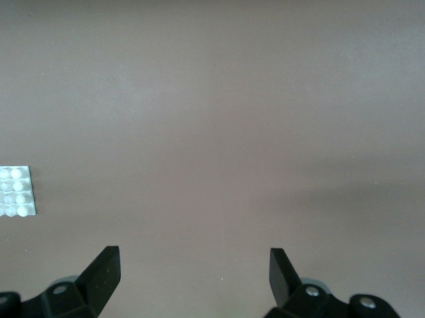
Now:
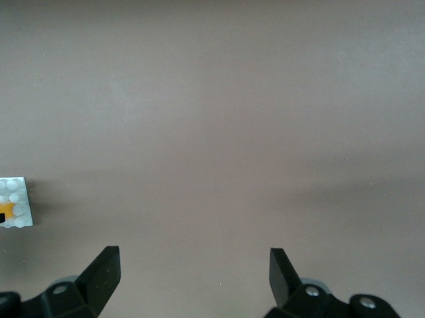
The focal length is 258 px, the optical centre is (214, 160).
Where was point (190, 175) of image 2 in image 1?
[195, 169]
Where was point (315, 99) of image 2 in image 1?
[323, 96]
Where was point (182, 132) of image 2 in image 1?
[189, 125]
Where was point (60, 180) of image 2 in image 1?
[64, 170]
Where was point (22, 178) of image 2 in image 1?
[26, 167]
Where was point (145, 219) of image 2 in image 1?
[148, 212]
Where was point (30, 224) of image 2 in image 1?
[33, 213]
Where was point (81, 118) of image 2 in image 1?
[88, 108]
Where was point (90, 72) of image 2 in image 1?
[99, 62]
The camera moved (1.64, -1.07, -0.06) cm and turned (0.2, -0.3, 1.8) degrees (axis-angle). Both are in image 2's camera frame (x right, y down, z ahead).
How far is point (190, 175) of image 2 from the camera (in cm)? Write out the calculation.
Match in image 1: (195, 169)
Lens distortion: small
Without the rotation = (195, 169) rotated by (-0.2, 0.3, -1.8) degrees = (197, 170)
Shift in x = 197 - 190 = 7 px, too small to triangulate
Depth by eye ≈ 59.8 cm
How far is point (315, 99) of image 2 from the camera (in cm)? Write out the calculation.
Match in image 1: (323, 96)
Lens distortion: small
Without the rotation = (323, 96) rotated by (-0.2, 0.3, -1.8) degrees = (322, 93)
Shift in x = 322 - 315 = 7 px, too small to triangulate
Depth by eye ≈ 54.9 cm
